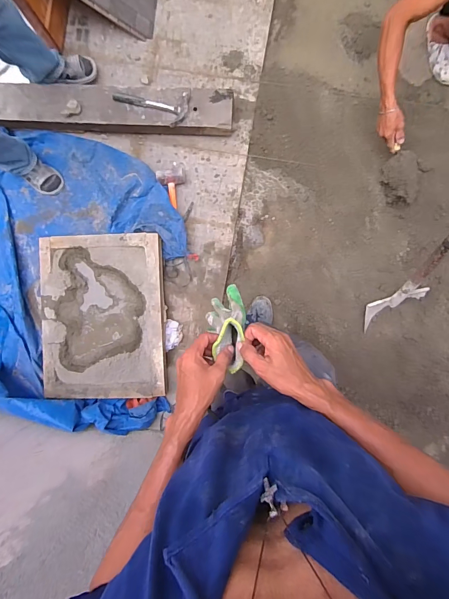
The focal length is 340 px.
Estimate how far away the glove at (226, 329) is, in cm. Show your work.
Endpoints: (227, 287), (240, 369)
Actual size ≈ 14.4 cm
Size in the image = sqrt((240 - 227)^2 + (369 - 287)^2) = 83 px
Depth = focal length * actual size / size in the image = 340 * 14.4 / 83 = 59.0 cm
